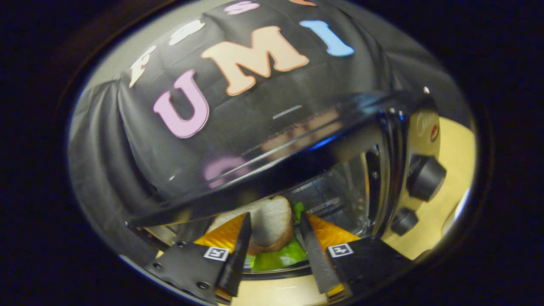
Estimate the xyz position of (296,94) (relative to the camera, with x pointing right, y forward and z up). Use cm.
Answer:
(7.9, 48.1, 28.0)

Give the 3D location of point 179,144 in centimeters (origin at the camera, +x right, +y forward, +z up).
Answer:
(-44.9, 54.2, 7.4)

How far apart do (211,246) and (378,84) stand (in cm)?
80.6

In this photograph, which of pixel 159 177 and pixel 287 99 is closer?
pixel 287 99

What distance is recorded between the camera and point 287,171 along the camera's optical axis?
0.063 m

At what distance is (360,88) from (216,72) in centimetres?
61.5

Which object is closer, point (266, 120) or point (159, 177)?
point (266, 120)

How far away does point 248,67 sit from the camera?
1.370ft

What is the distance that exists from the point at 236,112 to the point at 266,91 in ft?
0.491

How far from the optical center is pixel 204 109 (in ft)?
1.589

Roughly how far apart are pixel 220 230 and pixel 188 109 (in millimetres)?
597

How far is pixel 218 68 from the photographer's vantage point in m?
0.410

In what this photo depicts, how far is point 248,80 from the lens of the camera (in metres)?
0.444

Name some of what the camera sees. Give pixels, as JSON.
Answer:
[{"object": "beige tabletop", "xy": [454, 178]}]

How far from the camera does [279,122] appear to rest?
0.527 meters

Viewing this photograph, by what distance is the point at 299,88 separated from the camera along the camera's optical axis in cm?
46.9

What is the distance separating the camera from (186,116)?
492 mm

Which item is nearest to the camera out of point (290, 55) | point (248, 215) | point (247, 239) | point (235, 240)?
point (235, 240)
